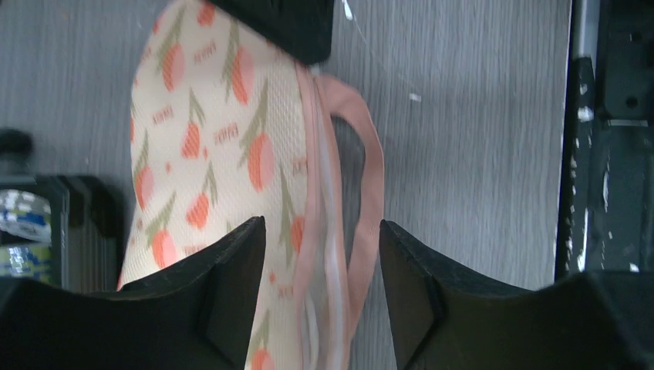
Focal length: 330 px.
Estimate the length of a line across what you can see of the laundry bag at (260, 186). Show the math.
Real span ~ 16.9 cm
Edge pixels: (133, 178), (383, 195)
Span in the image = sqrt((383 - 133)**2 + (195 - 178)**2) = 251 px
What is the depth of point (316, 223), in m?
0.162
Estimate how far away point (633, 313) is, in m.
0.032
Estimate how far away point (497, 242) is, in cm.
22.2
